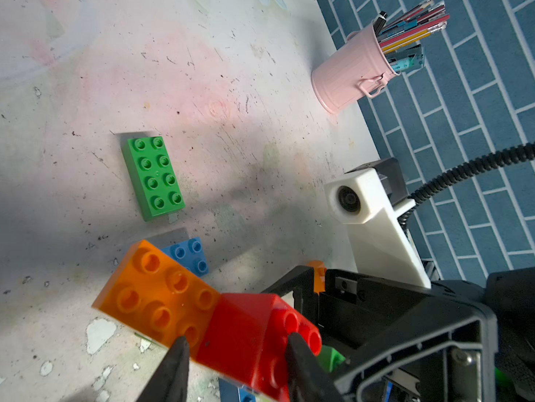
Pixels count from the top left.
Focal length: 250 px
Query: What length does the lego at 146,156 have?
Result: Roughly 0.063m
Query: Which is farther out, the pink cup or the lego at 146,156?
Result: The pink cup
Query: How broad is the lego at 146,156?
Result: Roughly 0.034m
